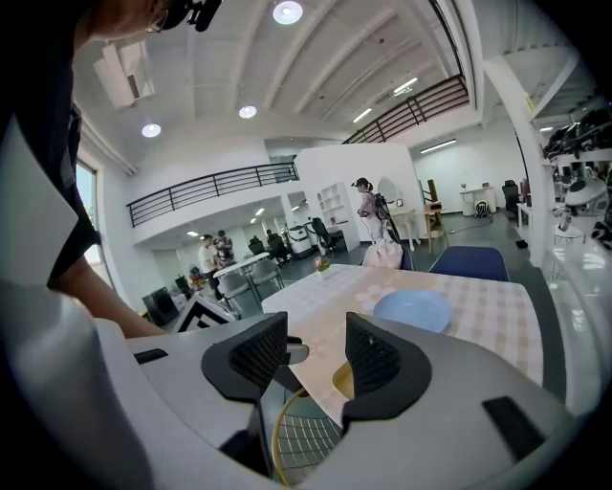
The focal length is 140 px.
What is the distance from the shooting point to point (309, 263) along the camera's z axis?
3816 millimetres

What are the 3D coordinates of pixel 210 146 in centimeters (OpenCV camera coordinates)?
(-335.1, -318.3, 365.6)

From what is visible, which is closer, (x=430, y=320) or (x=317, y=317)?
(x=430, y=320)

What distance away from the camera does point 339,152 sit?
3329 mm

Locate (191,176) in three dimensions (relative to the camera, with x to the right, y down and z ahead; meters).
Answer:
(-3.726, -2.062, 3.455)

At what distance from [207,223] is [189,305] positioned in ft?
17.601

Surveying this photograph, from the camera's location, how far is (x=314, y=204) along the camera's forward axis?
4784 mm

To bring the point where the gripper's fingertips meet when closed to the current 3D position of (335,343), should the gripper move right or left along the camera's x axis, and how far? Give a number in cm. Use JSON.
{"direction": "right", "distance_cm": 8.0}

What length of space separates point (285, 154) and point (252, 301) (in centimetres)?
544.7

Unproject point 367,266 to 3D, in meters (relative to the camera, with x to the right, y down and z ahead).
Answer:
(0.362, 0.153, 0.905)

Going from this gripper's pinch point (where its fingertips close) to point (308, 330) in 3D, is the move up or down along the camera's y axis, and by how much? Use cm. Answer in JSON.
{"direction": "down", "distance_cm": 27.7}

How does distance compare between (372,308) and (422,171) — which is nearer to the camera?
(372,308)

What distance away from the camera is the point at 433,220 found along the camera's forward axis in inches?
121.73

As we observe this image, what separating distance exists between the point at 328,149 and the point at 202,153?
158.18 inches

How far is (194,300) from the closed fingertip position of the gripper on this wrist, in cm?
14.2

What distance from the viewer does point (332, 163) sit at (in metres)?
3.632

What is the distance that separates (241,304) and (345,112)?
319.33 inches

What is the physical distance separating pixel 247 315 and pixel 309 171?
14.199ft

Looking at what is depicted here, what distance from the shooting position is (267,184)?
15.163ft

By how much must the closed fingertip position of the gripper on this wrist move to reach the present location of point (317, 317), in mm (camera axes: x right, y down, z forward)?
(30, 256, 457)

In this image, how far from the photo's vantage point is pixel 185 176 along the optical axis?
3.369m

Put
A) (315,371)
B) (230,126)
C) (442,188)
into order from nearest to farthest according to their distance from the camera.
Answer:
(315,371), (442,188), (230,126)

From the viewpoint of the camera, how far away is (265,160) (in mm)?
4587

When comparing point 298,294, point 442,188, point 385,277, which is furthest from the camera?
point 442,188

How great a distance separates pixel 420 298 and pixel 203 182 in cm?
537.8

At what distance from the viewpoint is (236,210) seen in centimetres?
434.4

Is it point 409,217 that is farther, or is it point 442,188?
point 442,188
